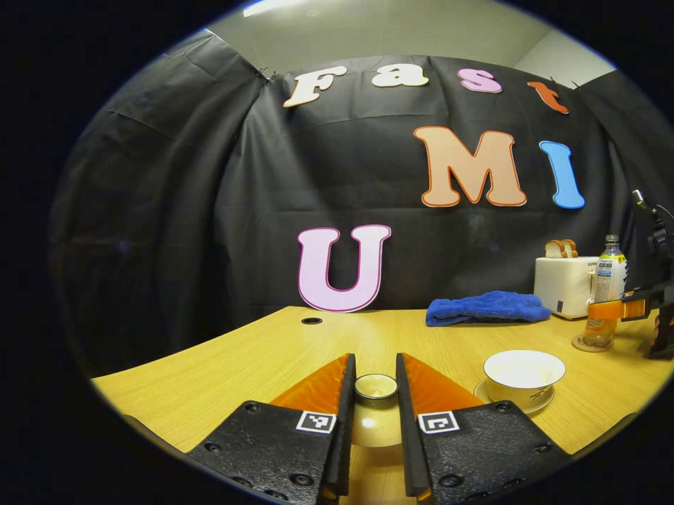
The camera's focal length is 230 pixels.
The wooden table at <245, 358> from the surface at <250, 256>, distance? Give it in centimetres. Reply in plain English.
Straight line: 53.9 centimeters.

The surface at <314, 105> from the surface at <415, 283>, distance? Give it in centimetres. Reply in plain English.
Straight line: 99.2 centimeters.

The surface at <204, 309> from the surface at <493, 109>, distance? Give it in centimetres. Reply in plain English.
Straight line: 142.3 centimeters.

The surface at <483, 304> from the surface at <525, 219>, distance? Give it in centimetres. Reply in plain English.
Straight line: 43.7 centimeters.

how far away is the wooden table at <245, 358> from the camera in this shot
Give it in centimetres. Reply in plain English.
The depth is 30.6 centimeters.

